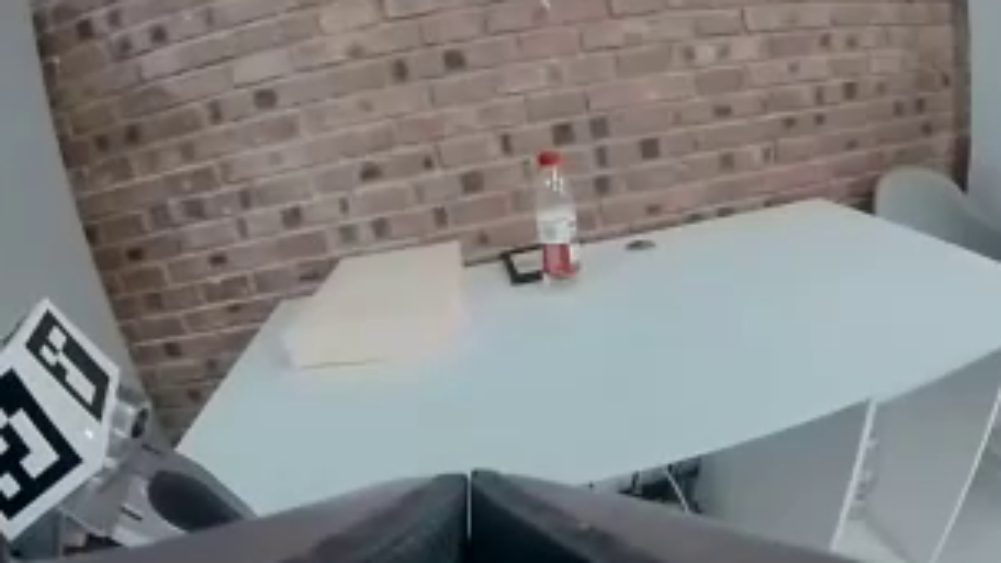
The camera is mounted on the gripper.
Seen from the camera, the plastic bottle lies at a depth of 0.773 m.
